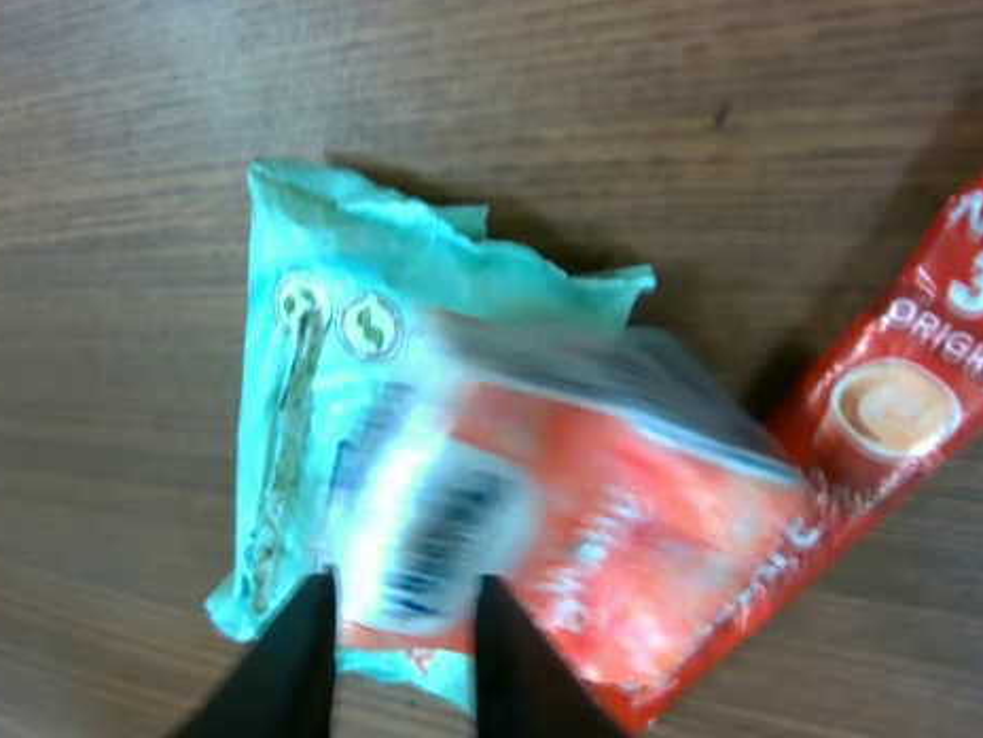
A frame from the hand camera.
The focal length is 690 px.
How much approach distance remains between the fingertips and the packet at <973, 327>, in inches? Something like 1.0in.
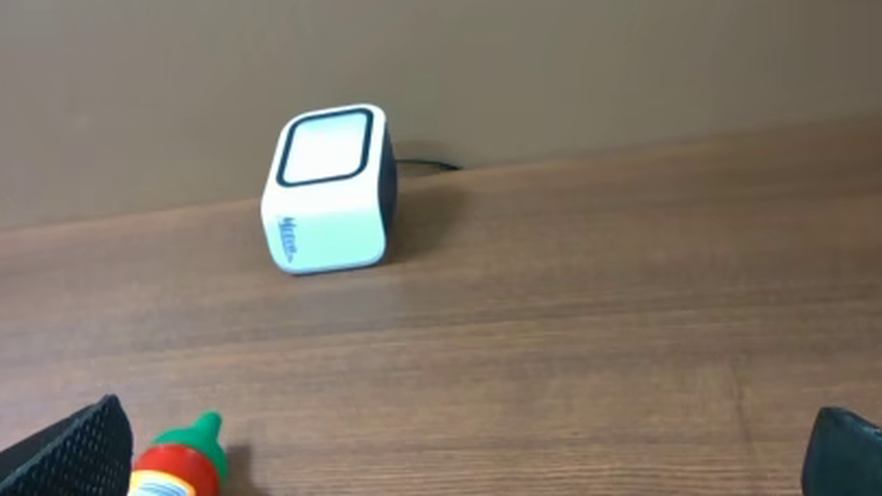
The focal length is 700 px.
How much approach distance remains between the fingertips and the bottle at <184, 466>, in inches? Something like 6.3in.
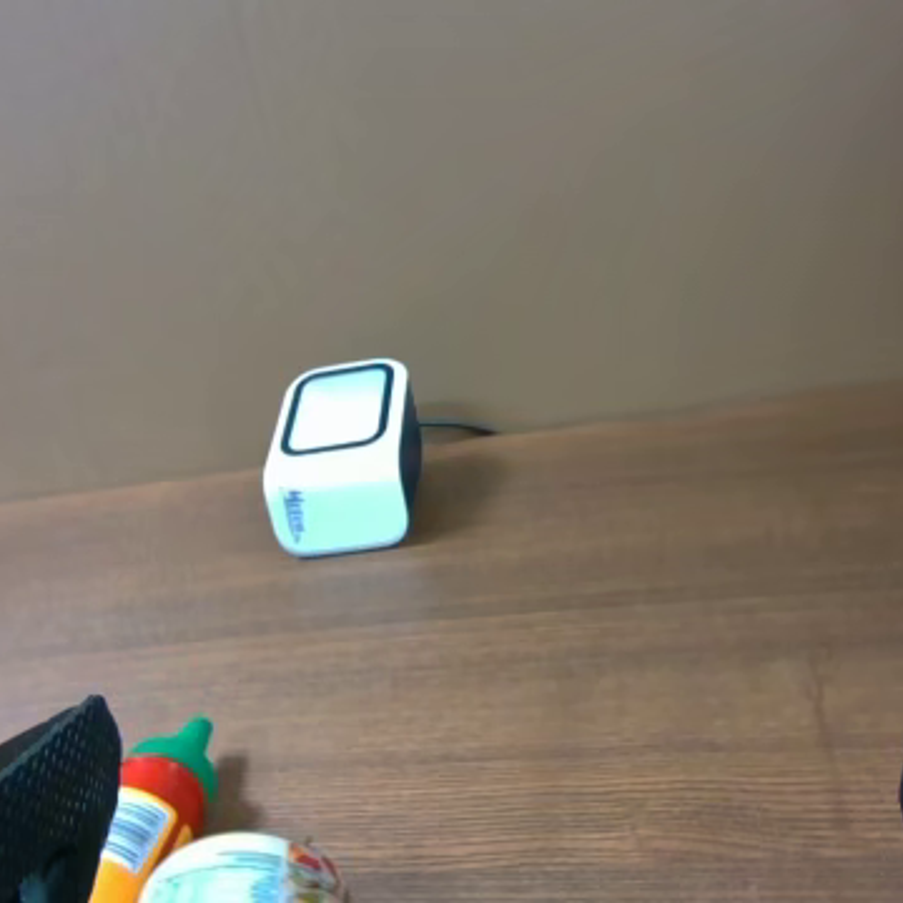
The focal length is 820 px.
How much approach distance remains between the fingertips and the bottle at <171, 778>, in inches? Something like 6.2in.
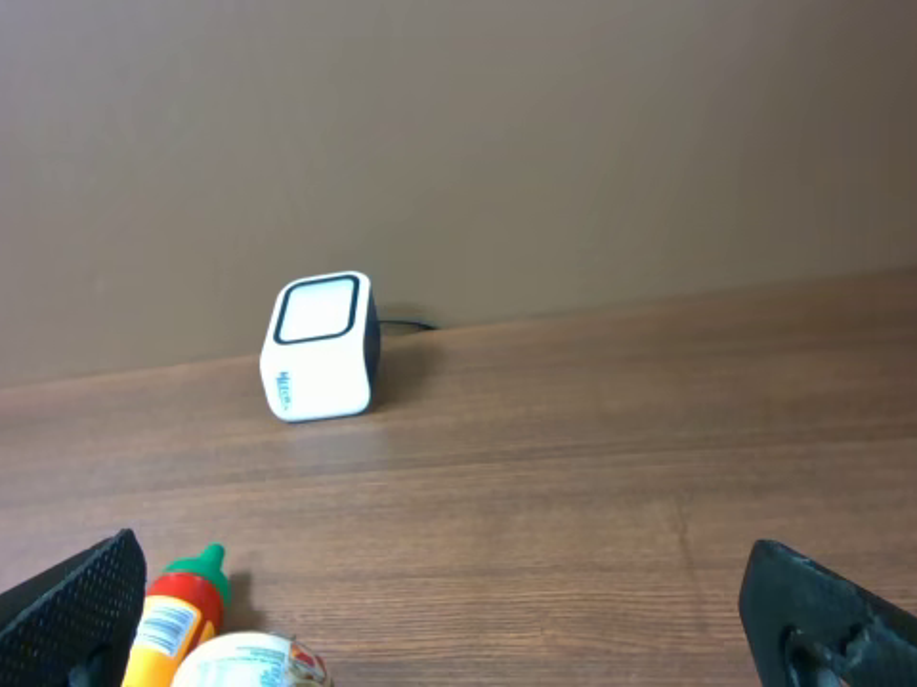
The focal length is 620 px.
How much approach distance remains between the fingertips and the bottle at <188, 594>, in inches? Something like 6.2in.
